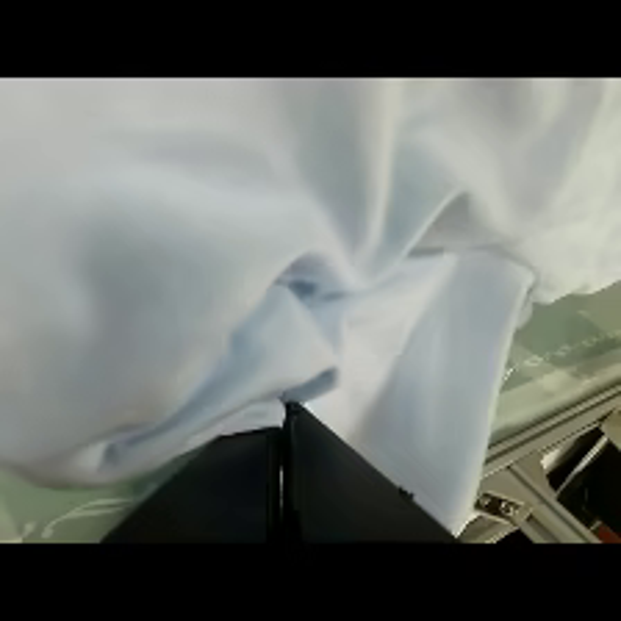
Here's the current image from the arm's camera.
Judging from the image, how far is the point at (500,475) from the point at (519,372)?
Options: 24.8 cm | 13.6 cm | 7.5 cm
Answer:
7.5 cm
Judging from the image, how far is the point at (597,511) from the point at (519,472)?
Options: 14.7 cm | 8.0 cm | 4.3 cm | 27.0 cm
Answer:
27.0 cm
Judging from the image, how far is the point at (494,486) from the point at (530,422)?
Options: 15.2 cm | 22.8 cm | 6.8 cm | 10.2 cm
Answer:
6.8 cm
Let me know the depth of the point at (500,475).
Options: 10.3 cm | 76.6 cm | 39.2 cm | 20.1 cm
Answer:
39.2 cm
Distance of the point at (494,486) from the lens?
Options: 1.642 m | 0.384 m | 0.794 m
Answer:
0.384 m
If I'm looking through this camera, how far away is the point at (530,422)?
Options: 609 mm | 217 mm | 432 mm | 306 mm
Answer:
432 mm
